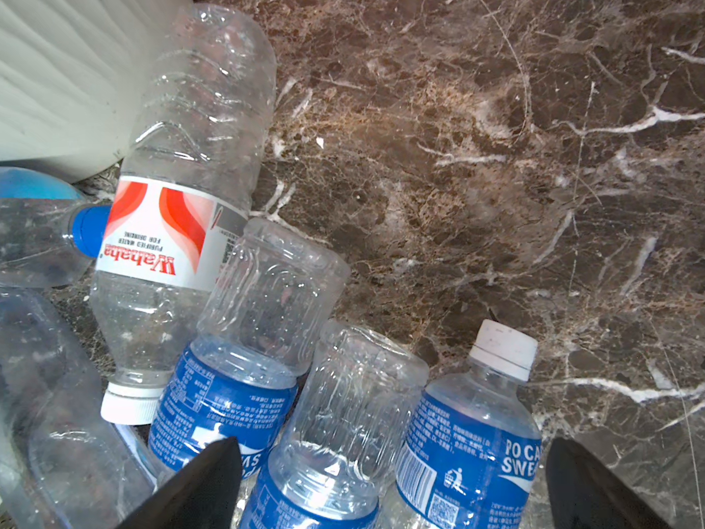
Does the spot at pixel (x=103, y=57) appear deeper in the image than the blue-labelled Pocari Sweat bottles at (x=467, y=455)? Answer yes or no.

yes

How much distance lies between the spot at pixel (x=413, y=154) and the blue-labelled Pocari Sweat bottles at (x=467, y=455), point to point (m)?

About 0.175 metres apart.

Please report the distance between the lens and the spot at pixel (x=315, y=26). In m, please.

Somewhere near 0.263 metres.

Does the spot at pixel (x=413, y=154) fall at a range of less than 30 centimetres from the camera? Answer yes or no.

yes

